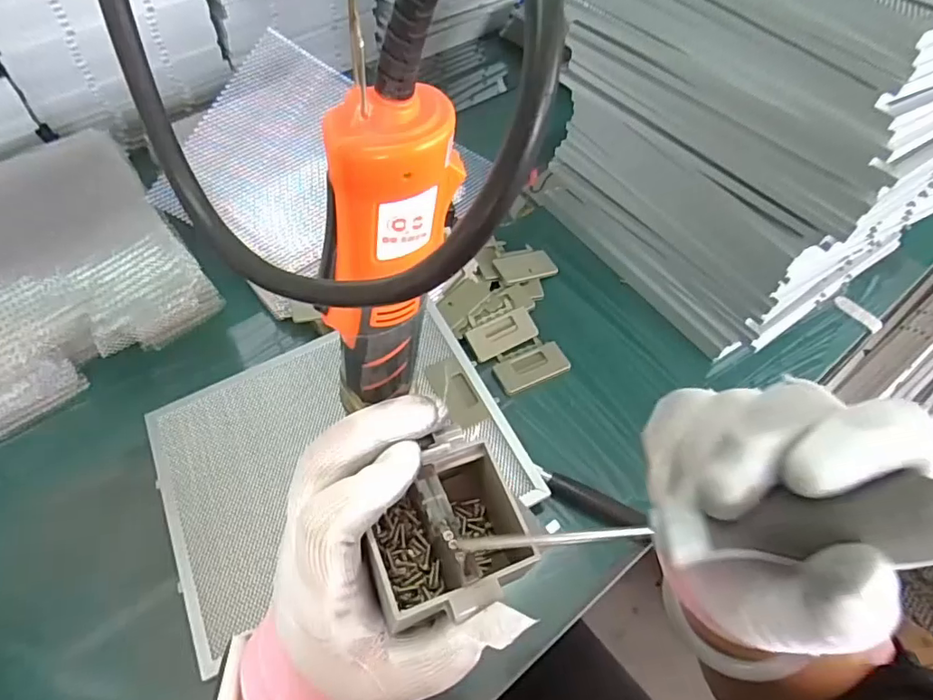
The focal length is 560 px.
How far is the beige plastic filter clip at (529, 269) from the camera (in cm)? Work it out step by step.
Endpoints: (496, 270), (552, 260)
Actual size ~ 7.5 cm
Size in pixels = sqrt((552 - 496)**2 + (270 - 260)**2) = 57 px
Distance from the camera = focal length * actual size / size in pixels = 560 * 7.5 / 57 = 73.7 cm
